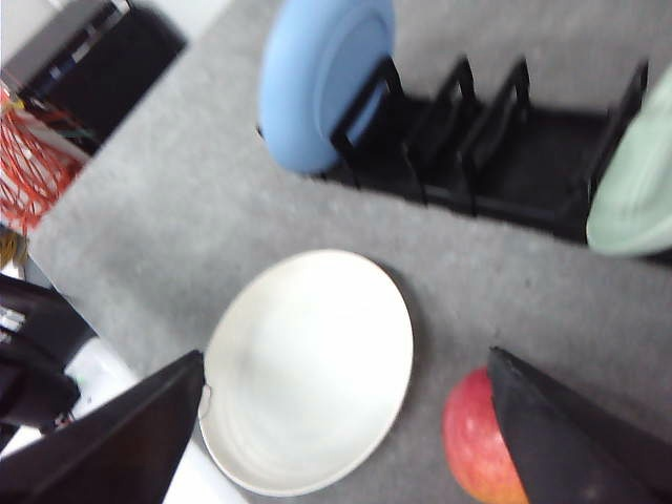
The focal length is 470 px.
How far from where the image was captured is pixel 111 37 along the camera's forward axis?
60.33 inches

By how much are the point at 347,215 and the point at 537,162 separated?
183mm

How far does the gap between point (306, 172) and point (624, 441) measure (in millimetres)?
406

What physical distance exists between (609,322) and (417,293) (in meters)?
0.14

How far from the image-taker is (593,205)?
33.3 centimetres

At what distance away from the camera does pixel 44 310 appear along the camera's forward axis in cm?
66.4

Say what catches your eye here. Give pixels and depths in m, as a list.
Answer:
- plate (307, 370): 0.408 m
- pomegranate (471, 441): 0.255 m

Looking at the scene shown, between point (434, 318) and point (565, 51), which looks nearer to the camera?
point (434, 318)

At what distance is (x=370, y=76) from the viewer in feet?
1.49

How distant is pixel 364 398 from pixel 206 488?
6.41 inches

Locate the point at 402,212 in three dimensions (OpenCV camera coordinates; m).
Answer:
(0.055, -0.036, 0.450)

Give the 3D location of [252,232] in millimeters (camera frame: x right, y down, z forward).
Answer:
(-105, -20, 535)

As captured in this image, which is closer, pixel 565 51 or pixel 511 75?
pixel 511 75

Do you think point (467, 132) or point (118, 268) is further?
point (118, 268)

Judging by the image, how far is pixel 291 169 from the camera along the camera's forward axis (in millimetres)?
443

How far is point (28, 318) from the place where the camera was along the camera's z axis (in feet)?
2.18

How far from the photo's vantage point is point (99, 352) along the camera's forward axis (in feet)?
1.83

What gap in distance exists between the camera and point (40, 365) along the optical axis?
521 millimetres
